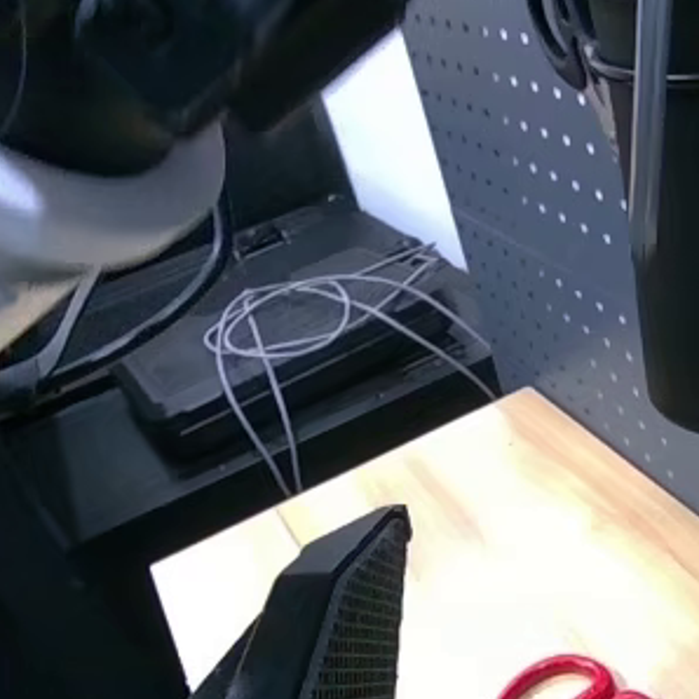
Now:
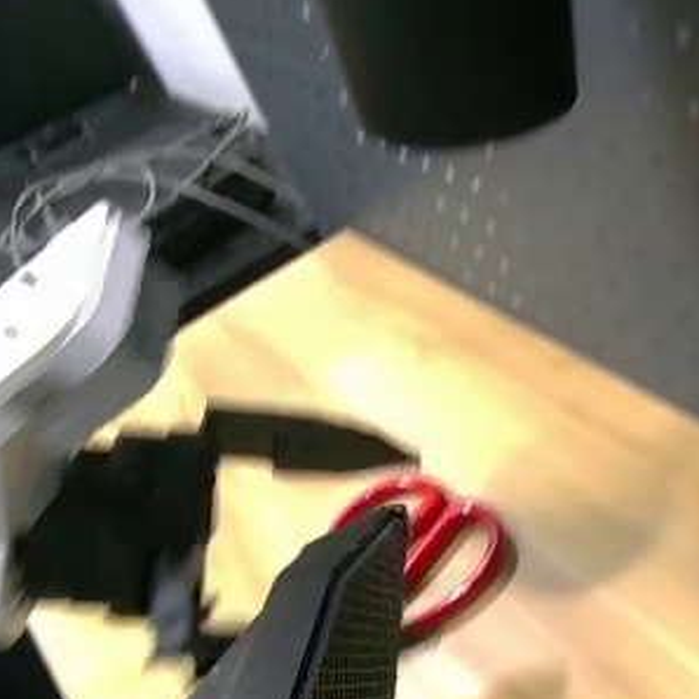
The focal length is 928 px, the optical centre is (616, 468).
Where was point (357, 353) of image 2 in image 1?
[532, 513]
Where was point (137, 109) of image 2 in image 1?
[332, 222]
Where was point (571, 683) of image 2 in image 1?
out of view
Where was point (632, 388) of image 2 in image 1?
out of view
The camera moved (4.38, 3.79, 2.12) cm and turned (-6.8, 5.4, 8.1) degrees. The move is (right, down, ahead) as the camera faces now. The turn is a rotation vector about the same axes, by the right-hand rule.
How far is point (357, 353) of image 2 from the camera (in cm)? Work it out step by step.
Same point in image 1: (532, 513)
Lens distortion: small
With the camera's turn undone = (532, 513) rotated by (6.8, -5.4, -8.1) degrees = (442, 421)
Shift in x = 442 - 357 = 85 px
Pixels from centre = 442 - 616 = -174 px
Depth = (focal length · move right - pixels from centre · move ahead) / shift = (928 · 4.38 - (-174) · 2.12) / 85 = (4064.64 - (-368.88)) / 85 = 4433.52 / 85 = 52.2 cm
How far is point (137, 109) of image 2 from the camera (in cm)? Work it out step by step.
Same point in image 1: (332, 222)
Lens distortion: too large to triangulate
Depth ≈ 111.2 cm
